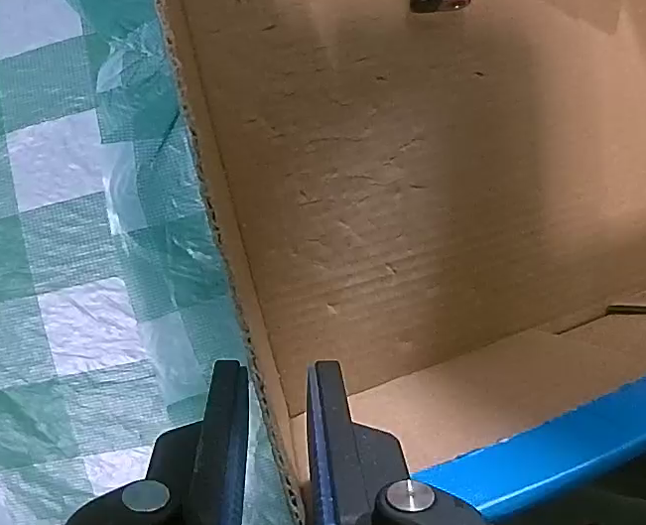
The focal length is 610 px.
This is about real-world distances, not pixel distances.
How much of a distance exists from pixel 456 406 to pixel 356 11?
140 millimetres

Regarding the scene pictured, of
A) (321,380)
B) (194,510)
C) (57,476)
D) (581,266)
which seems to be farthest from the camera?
(581,266)

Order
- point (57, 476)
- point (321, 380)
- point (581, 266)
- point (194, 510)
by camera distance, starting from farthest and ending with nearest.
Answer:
point (581, 266) > point (57, 476) > point (321, 380) > point (194, 510)

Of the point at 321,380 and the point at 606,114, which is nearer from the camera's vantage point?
the point at 321,380

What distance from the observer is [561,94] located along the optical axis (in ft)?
0.71

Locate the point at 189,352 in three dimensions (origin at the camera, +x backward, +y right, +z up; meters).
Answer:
(-0.199, -0.044, -0.031)

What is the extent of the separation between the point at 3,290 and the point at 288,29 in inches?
5.42

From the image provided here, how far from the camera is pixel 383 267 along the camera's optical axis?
20.5 centimetres

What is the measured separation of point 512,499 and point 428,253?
119 millimetres

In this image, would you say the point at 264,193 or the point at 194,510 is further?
the point at 264,193

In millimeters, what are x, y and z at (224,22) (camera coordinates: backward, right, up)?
(-202, -34, 85)

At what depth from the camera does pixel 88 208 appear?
197 millimetres

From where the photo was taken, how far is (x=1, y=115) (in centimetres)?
19.4

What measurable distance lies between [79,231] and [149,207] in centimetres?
2.6

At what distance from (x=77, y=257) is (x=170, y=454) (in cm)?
12.5

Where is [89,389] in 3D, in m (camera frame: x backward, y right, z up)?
(-0.195, -0.079, -0.045)

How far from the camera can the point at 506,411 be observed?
0.476 ft

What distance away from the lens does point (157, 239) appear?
0.20 meters

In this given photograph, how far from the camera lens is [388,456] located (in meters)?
0.09

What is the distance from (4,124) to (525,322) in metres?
0.20

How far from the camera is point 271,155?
0.20 m

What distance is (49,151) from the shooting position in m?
0.20
